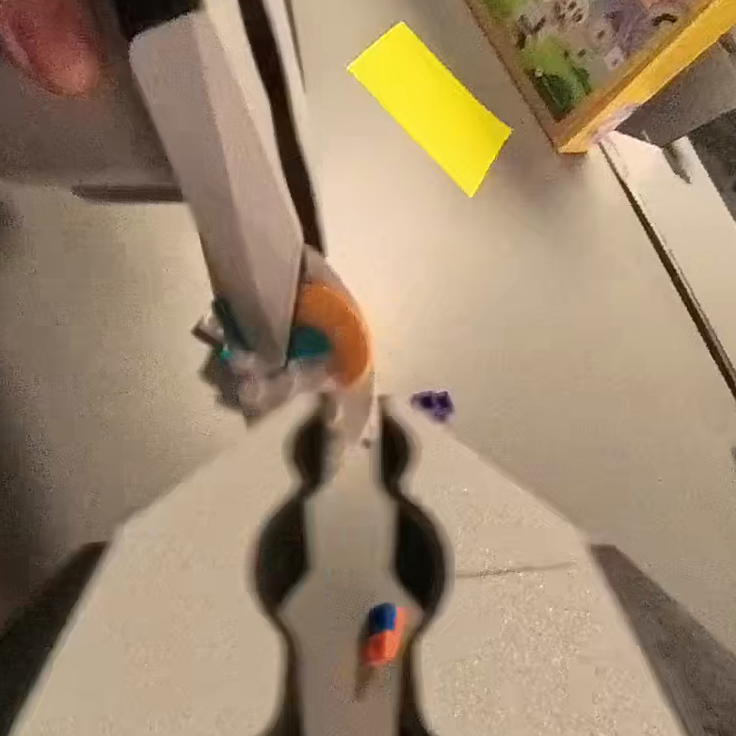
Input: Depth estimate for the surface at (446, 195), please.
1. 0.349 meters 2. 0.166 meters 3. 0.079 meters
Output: 1.
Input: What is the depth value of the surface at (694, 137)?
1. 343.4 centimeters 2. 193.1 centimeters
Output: 1.
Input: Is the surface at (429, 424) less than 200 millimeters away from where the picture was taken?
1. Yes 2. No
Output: 1.
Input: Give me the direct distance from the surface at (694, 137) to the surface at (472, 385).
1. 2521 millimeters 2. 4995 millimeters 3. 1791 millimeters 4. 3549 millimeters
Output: 4.
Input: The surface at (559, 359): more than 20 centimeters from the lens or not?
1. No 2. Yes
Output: 2.
